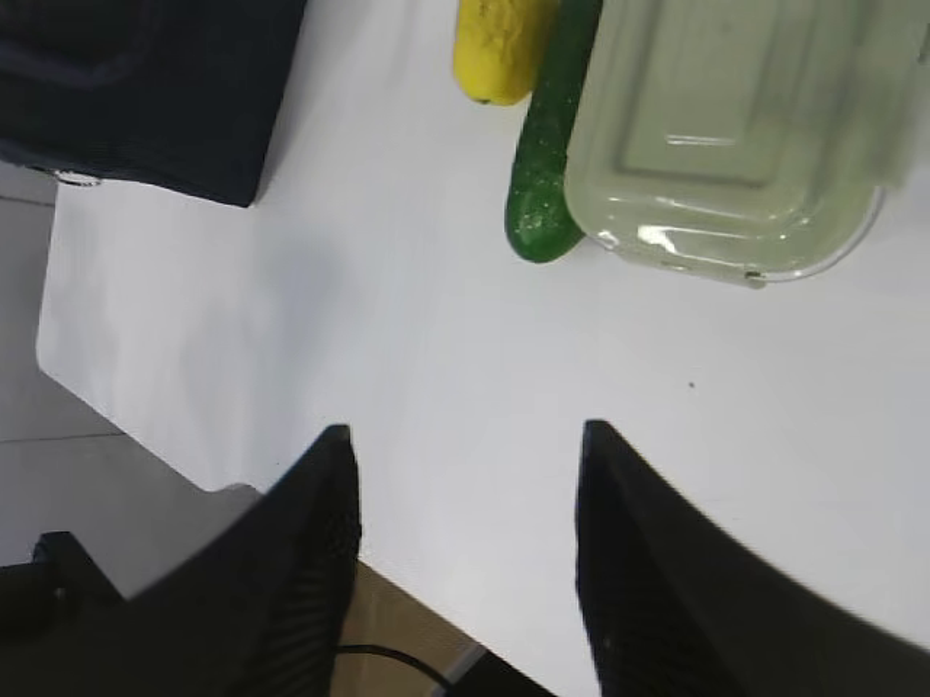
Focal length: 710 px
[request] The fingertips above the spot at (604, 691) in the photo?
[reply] yes
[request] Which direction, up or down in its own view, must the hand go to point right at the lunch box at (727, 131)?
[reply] up
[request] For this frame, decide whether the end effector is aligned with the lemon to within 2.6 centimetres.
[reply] no
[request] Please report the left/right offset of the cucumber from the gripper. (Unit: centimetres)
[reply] 4.0 centimetres to the right
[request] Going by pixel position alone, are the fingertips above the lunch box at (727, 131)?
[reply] no
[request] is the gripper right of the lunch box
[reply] no
